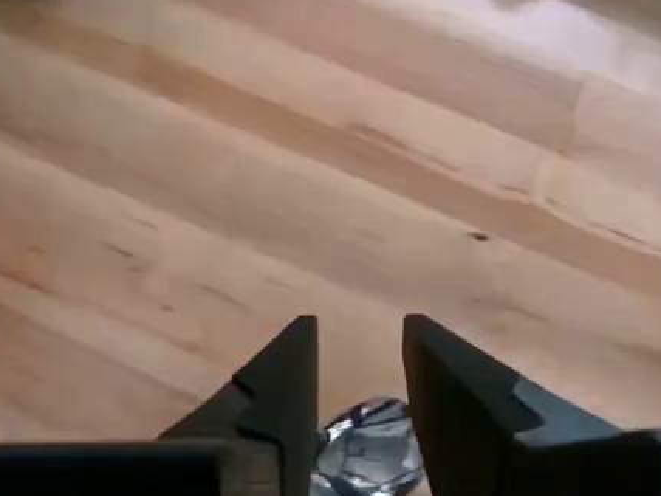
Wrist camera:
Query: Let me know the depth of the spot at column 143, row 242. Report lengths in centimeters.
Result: 19.2
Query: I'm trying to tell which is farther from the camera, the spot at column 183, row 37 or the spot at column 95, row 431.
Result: spot at column 183, row 37
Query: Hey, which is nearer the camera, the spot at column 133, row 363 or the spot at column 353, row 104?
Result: spot at column 133, row 363
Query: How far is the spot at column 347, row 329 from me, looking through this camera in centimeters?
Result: 19.1
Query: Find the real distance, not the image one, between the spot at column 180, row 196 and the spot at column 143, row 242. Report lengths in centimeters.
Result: 2.3
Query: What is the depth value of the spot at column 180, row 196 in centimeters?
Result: 19.7
